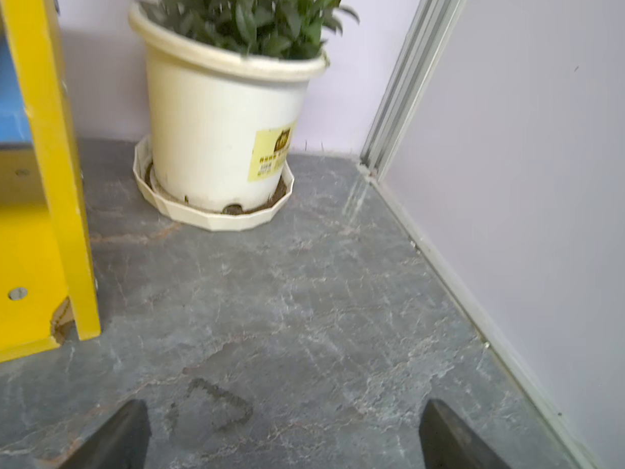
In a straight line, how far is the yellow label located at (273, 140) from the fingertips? Roughly 231 mm
